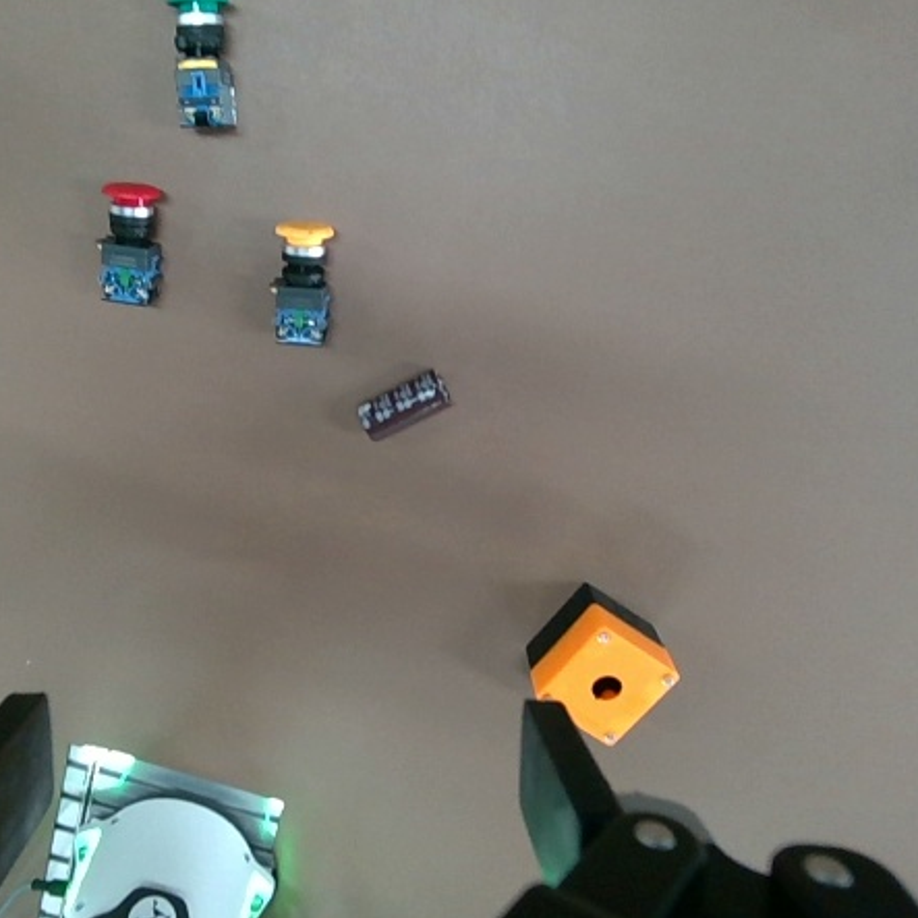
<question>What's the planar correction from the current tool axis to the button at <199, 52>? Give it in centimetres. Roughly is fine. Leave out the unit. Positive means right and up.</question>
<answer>[-8, 25]</answer>
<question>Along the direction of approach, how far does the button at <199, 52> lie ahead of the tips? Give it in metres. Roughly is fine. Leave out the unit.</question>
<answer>0.36</answer>
